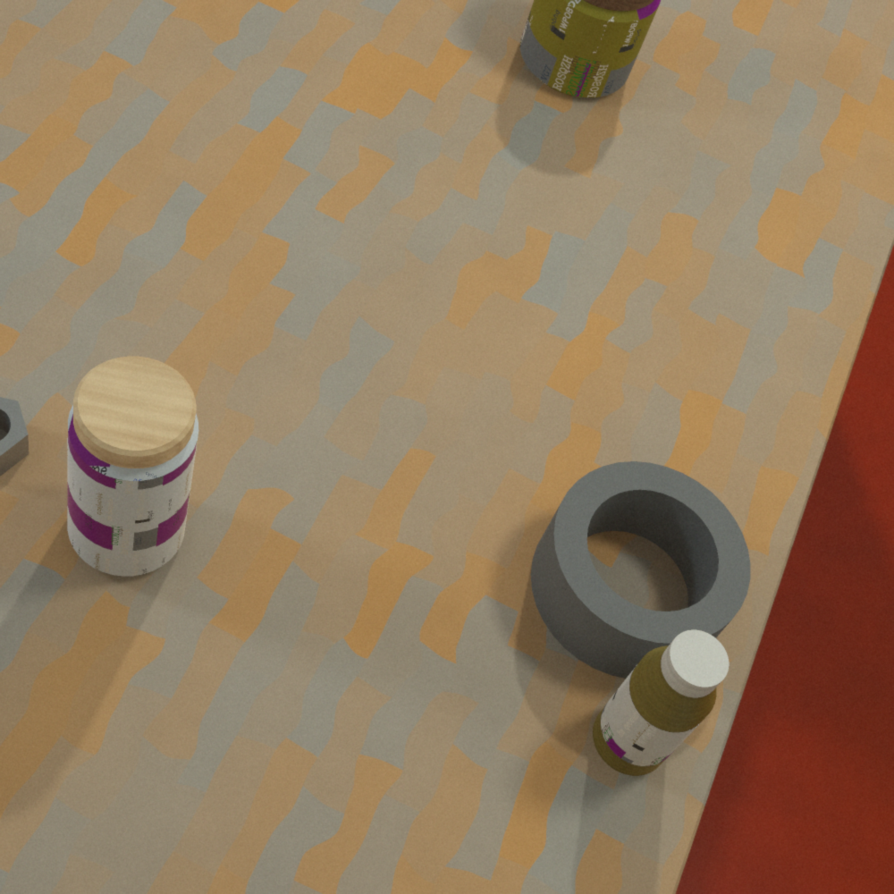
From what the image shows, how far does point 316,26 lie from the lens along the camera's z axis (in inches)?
40.66

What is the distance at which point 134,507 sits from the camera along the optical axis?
0.706m

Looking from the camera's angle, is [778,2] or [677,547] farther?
[778,2]

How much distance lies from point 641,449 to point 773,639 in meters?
0.845

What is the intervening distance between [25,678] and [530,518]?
0.296 meters

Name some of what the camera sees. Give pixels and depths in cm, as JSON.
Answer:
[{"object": "bottle", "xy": [661, 703], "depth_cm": 71.0}]

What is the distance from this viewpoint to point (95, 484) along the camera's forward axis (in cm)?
69.4

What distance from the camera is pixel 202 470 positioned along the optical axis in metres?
0.817

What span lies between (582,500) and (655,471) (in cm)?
5.1

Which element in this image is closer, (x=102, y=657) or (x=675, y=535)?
(x=102, y=657)

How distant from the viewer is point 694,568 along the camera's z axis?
835 millimetres

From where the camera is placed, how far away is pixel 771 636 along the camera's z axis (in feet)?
5.475

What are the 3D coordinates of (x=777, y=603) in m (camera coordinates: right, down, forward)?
(0.386, 0.184, 1.695)

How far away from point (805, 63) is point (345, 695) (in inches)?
25.88

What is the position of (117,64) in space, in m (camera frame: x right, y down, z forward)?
(-0.221, -0.256, 0.971)

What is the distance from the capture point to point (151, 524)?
0.726 m

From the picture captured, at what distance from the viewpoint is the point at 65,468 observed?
0.799 meters

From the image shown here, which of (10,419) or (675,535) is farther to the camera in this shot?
(675,535)
